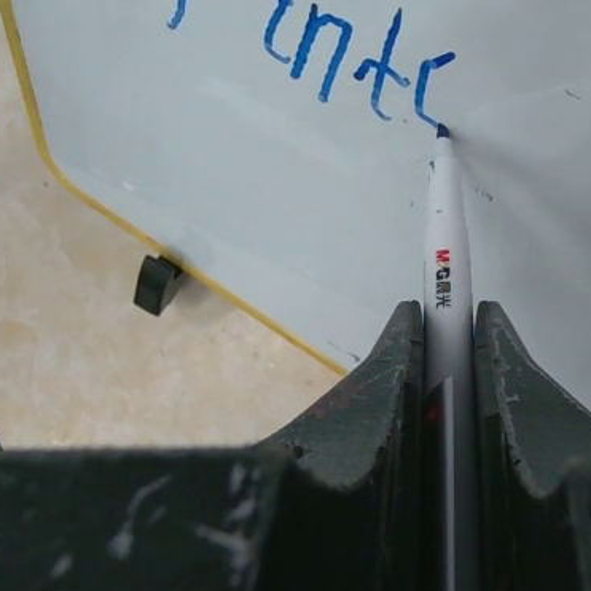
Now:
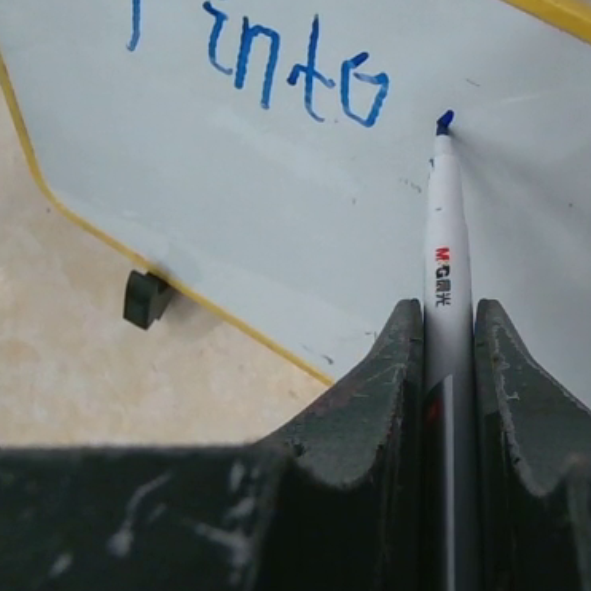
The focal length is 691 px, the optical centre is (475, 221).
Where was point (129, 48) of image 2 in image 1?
[170, 25]
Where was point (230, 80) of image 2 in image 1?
[285, 69]
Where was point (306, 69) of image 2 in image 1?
[378, 65]
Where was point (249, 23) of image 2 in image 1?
[317, 11]
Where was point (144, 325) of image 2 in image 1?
[155, 311]
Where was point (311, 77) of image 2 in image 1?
[383, 73]
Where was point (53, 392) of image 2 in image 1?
[53, 376]
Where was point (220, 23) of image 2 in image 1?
[283, 8]
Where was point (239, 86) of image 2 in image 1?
[296, 76]
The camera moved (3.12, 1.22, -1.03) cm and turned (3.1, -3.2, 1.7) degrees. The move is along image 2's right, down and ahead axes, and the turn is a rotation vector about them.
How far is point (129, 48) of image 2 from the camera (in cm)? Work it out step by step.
Match in image 1: (170, 25)
Lens distortion: small
Without the rotation = (170, 25) rotated by (-3.1, 3.2, -1.7) degrees = (214, 77)
Parallax in x = 214 - 129 = 85 px
Pixels from centre = 214 - 475 = -261 px
Depth = (focal length * move right - pixels from centre * move ahead) / parallax = (691 * 3.12 - (-261) * (-1.03)) / 85 = (2155.92 - 268.83) / 85 = 1887.09 / 85 = 22.2 cm
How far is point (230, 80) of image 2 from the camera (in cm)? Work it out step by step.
Match in image 1: (285, 69)
Lens distortion: small
Without the rotation = (285, 69) rotated by (-3.1, 3.2, -1.7) degrees = (324, 115)
Parallax in x = 324 - 230 = 94 px
Pixels from centre = 324 - 475 = -151 px
Depth = (focal length * move right - pixels from centre * move ahead) / parallax = (691 * 3.12 - (-151) * (-1.03)) / 94 = (2155.92 - 155.53) / 94 = 2000.39 / 94 = 21.3 cm
